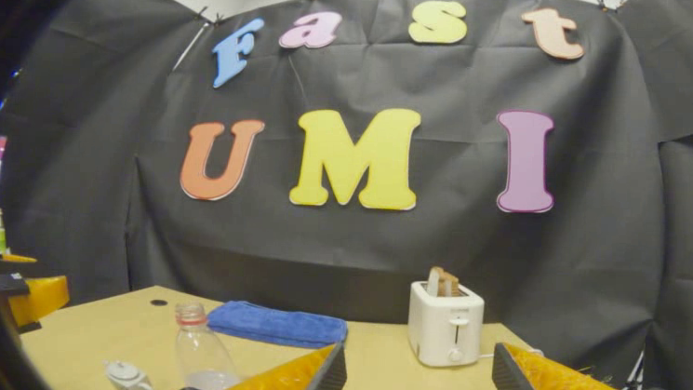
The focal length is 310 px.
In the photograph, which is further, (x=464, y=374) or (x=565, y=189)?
(x=565, y=189)

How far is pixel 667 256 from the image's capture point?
1.205ft

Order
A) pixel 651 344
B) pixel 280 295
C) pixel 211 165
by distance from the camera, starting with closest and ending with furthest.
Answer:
pixel 651 344
pixel 280 295
pixel 211 165

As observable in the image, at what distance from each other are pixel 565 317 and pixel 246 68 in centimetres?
142.5

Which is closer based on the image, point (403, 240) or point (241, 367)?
point (241, 367)

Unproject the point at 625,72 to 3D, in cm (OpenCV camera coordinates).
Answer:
(74.1, -43.6, 50.2)

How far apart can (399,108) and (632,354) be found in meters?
1.00

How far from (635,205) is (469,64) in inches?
25.73

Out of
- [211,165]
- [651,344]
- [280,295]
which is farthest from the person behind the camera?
[211,165]

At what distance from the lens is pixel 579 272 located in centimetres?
53.9

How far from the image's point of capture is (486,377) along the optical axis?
0.41m

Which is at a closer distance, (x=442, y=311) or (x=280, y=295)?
(x=442, y=311)

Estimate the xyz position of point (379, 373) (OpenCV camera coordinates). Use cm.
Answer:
(4.1, 37.4, 46.6)

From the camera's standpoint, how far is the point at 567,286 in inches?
21.82

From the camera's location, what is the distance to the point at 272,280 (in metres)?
0.82

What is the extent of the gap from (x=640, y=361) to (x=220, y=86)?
5.698ft

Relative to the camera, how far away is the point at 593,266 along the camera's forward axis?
517 millimetres

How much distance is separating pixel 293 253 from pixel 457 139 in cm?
55.9

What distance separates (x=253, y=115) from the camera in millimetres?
975

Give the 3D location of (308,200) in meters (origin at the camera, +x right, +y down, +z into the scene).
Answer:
(-0.107, 0.016, 0.830)

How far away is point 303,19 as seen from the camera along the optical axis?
1048 mm

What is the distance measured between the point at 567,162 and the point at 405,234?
472 mm

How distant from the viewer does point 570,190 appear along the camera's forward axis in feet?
1.93
